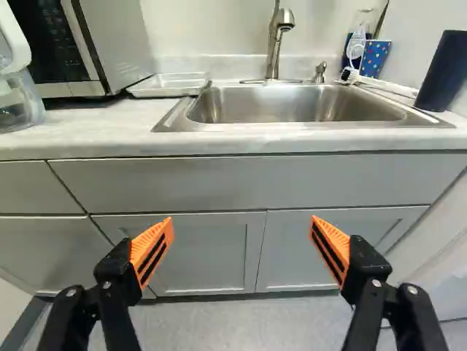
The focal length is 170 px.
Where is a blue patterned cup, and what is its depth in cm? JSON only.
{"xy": [375, 59], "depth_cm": 61.8}
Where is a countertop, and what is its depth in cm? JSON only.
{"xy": [94, 131], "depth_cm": 34.5}
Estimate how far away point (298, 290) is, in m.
0.763
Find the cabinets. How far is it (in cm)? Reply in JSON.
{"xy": [200, 248], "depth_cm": 53.4}
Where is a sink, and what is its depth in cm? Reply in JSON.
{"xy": [284, 104], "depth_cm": 72.1}
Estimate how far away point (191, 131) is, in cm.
33.6
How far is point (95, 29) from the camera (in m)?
0.390
